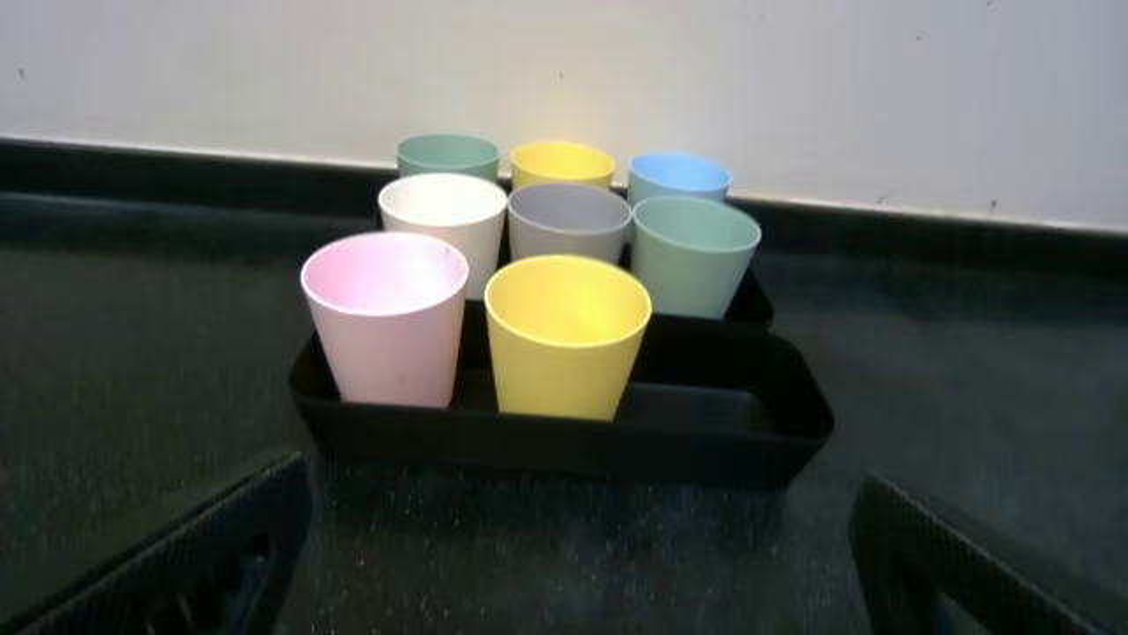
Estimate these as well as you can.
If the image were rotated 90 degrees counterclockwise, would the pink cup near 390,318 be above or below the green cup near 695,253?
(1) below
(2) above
1

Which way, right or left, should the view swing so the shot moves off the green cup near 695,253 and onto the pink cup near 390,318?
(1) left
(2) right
1

